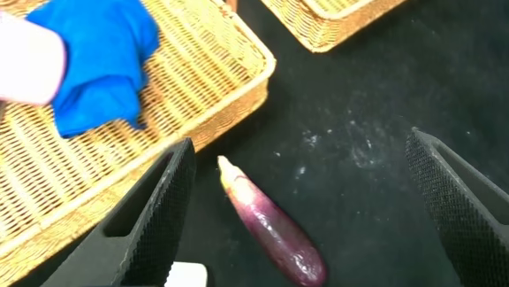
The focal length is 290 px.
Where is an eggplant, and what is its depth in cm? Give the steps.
Position in the image: (279, 235)
Opposite edges: (219, 168), (321, 284)
Span in pixels = √((321 − 219)² + (284 − 168)²) = 154 px
Physical span ≈ 16.3 cm
Depth = focal length × physical span ÷ span in pixels = 290 × 16.3 ÷ 154 = 30.7 cm
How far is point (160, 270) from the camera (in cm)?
8.7
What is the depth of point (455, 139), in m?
0.405
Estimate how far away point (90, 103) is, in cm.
29.5
